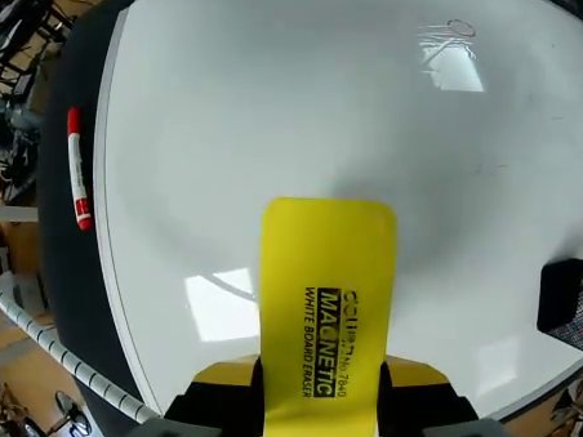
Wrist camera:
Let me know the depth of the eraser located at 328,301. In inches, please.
3.6
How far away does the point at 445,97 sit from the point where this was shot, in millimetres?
192
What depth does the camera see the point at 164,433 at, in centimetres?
4.8
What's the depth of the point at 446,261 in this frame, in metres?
0.186
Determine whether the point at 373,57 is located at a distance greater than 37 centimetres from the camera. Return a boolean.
False
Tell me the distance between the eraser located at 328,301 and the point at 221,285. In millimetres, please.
128
